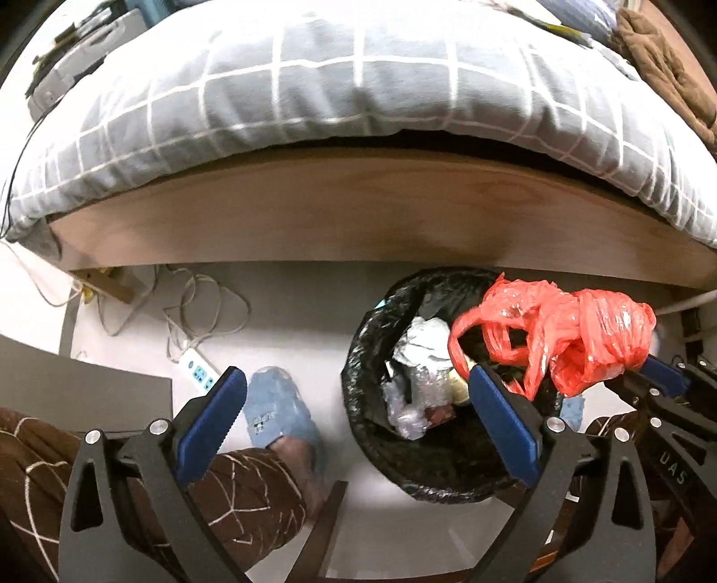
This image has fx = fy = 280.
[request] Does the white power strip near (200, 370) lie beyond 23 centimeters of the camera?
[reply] yes
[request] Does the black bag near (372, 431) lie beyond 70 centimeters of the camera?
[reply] no
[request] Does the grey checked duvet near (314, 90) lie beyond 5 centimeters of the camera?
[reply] yes
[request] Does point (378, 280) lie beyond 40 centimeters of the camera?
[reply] yes
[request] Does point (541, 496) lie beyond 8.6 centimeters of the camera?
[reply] no
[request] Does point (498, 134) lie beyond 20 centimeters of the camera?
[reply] no
